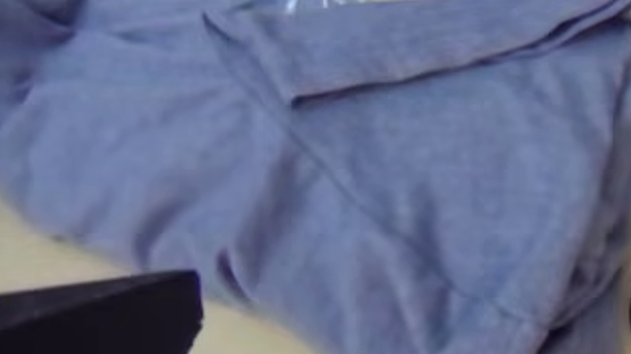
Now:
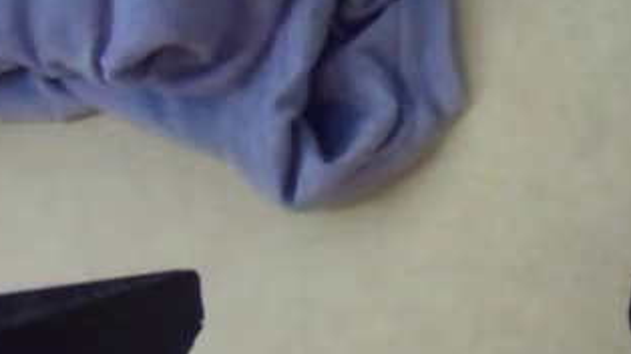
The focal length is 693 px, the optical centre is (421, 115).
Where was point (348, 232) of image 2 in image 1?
out of view
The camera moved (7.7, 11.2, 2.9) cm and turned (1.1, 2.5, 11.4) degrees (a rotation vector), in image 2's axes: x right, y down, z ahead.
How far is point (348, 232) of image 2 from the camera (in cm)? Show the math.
In image 1: out of view, so can't triangulate
Estimated depth ~ 22.7 cm
